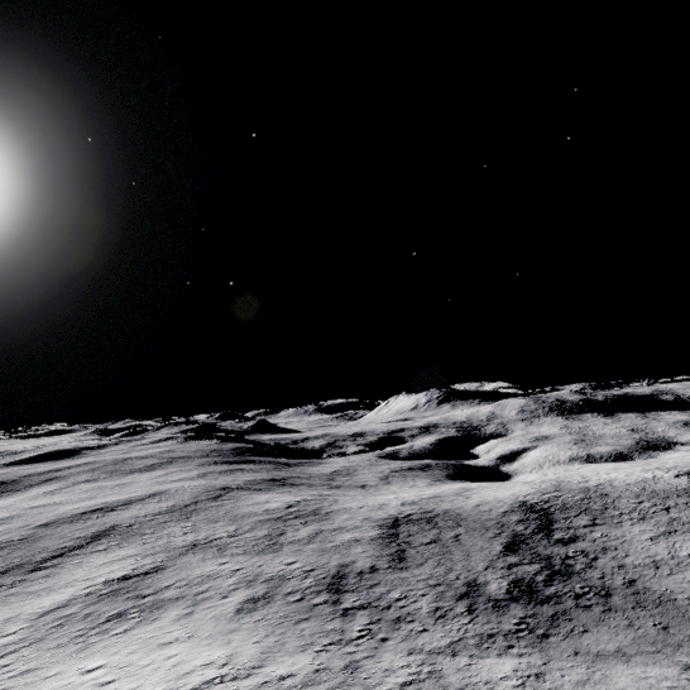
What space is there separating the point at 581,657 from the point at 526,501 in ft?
113

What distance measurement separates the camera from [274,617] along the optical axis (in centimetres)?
3120

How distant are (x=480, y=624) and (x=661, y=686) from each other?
33.6 ft

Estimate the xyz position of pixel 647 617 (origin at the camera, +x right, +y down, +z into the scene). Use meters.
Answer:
(21.86, 19.96, 30.79)

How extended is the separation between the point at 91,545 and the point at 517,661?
2169 inches

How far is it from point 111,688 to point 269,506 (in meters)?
43.7

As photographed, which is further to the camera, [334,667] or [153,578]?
[153,578]

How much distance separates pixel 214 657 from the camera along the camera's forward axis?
2556 cm

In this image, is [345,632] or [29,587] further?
[29,587]

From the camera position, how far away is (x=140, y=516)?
66198mm

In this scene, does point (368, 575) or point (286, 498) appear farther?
point (286, 498)

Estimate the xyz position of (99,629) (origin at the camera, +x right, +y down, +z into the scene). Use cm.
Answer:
(-2015, 2341, 3210)

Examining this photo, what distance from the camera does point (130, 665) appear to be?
25.7 metres

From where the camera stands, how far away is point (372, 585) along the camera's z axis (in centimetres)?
3636

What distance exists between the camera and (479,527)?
49.8 metres

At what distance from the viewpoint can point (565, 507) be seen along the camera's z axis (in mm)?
55205

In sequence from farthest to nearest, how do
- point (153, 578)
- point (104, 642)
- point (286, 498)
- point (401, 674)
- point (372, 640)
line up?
point (286, 498)
point (153, 578)
point (104, 642)
point (372, 640)
point (401, 674)

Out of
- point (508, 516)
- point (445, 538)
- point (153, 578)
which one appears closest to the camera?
point (153, 578)

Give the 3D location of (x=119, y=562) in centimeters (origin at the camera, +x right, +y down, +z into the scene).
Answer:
(-2727, 2645, 4738)

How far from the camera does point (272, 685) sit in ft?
72.9

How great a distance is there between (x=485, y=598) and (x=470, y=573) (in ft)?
15.1

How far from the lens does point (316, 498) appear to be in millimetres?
74144

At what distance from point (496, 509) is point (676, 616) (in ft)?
83.9
